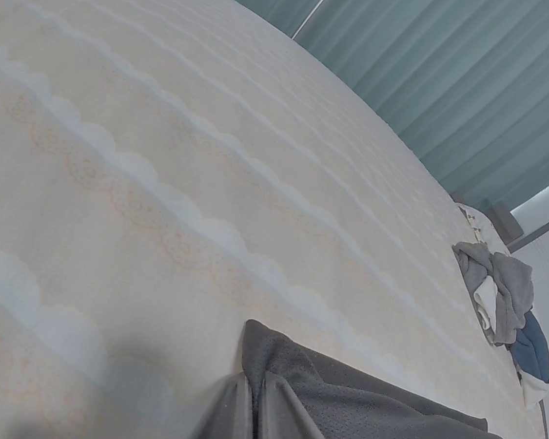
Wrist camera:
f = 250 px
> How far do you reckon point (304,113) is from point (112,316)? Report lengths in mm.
324mm.
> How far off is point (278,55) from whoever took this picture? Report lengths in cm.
49.8cm.
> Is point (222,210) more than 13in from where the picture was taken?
No.
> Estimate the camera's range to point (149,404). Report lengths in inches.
2.4in.
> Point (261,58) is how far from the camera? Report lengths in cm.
39.4cm.
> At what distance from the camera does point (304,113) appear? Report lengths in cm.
32.7cm.
